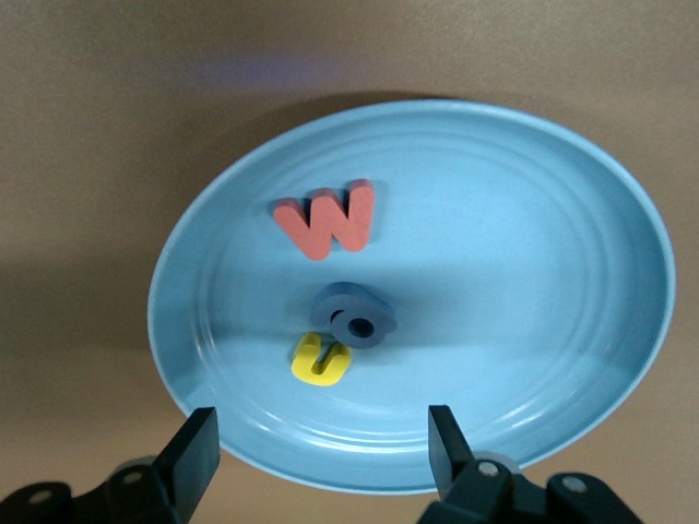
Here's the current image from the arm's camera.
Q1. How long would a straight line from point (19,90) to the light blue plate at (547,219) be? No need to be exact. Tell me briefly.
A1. Between point (19,90) and the light blue plate at (547,219), the distance is 7 in.

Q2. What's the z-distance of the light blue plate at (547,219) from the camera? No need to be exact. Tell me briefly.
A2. The light blue plate at (547,219) sits 6 in from the camera.

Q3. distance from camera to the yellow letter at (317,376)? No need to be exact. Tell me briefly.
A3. The yellow letter at (317,376) has a depth from the camera of 7 in.

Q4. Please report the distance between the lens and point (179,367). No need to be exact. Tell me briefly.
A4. Measured from the camera, point (179,367) is 7 in away.

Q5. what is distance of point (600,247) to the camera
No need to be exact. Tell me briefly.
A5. From where the picture was taken, point (600,247) is about 6 in away.

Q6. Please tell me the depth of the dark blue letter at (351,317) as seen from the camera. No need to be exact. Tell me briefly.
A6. From the lens, the dark blue letter at (351,317) is about 7 in away.

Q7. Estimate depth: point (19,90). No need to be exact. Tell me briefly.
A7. Relative to the camera, point (19,90) sits at a depth of 5 in.

